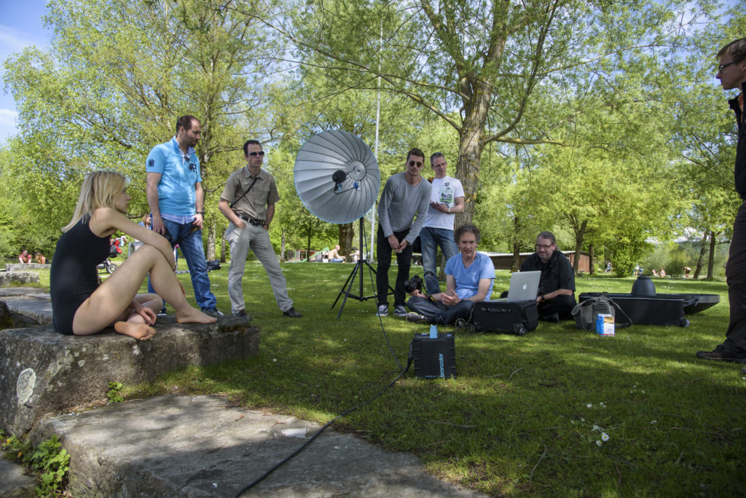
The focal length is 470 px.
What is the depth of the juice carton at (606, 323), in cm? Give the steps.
Opposite edges: (605, 313), (605, 336)
Actual size ≈ 27.6 cm
Size in pixels = 336 - 313 = 23 px
Depth = focal length × actual size / size in pixels = 470 × 27.6 / 23 = 564.0 cm
